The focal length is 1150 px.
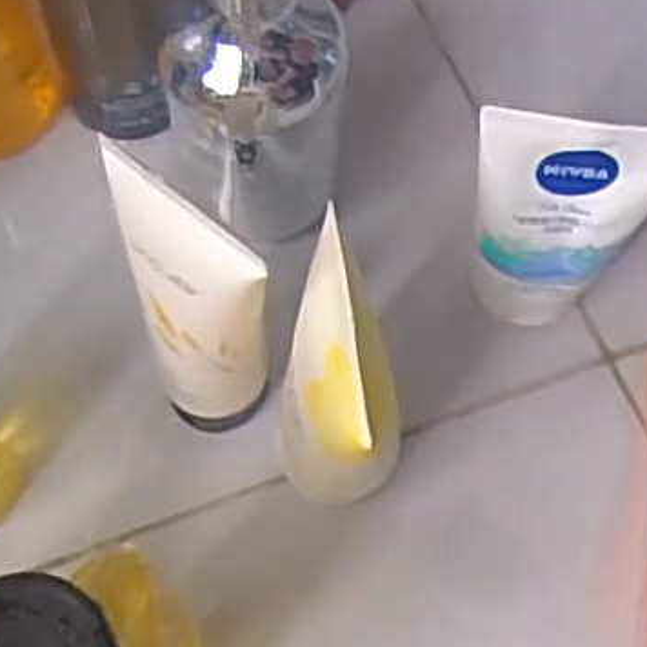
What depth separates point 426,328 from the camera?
0.508 meters

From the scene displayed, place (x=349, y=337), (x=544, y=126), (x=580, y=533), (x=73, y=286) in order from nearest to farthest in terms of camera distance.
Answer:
(x=349, y=337) → (x=544, y=126) → (x=580, y=533) → (x=73, y=286)

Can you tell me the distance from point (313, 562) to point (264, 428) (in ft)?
0.195

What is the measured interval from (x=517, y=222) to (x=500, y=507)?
0.391 ft

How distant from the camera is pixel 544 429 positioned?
0.495 meters

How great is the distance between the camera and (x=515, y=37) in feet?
1.873

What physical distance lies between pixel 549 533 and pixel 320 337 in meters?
0.167

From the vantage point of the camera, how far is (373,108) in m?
0.533

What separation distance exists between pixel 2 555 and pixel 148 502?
0.062 metres

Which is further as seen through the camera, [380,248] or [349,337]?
[380,248]

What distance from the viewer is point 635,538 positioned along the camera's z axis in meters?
0.472

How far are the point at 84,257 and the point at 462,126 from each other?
0.189 metres

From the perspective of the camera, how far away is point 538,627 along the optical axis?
1.521ft

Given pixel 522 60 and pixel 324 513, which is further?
pixel 522 60

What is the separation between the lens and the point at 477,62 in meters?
0.568

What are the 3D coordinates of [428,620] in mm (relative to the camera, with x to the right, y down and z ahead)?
(40, 116, 465)

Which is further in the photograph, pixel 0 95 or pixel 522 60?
pixel 522 60

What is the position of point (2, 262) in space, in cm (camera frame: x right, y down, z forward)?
(-15.1, -2.8, 52.8)

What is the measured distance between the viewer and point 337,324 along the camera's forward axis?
0.351 meters

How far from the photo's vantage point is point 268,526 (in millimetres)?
475

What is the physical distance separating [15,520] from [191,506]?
0.073 m

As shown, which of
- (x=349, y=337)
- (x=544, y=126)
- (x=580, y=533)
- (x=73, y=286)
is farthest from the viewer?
(x=73, y=286)

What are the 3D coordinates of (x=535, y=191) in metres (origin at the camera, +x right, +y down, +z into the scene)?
(0.078, -0.049, 0.430)
